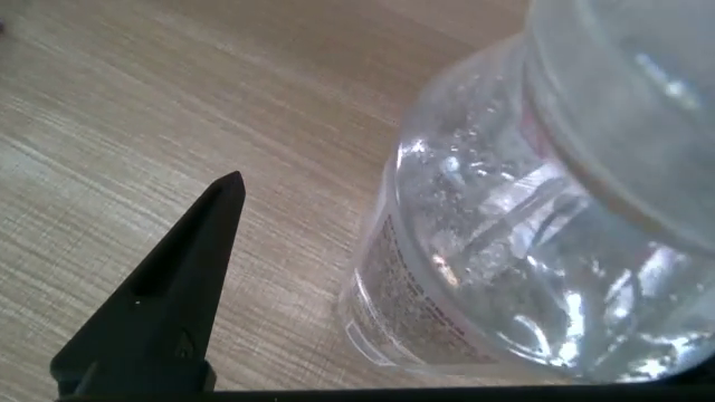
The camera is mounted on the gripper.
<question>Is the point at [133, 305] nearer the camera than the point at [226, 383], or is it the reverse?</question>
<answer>point at [133, 305]</answer>
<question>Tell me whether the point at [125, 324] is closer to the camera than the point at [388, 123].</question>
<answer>yep</answer>
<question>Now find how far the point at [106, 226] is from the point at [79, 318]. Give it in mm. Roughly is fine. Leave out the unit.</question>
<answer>48</answer>
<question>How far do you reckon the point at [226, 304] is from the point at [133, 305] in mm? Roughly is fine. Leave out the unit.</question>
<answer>125</answer>
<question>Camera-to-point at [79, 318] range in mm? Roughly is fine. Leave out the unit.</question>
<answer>176</answer>
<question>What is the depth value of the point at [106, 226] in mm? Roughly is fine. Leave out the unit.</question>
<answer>194</answer>
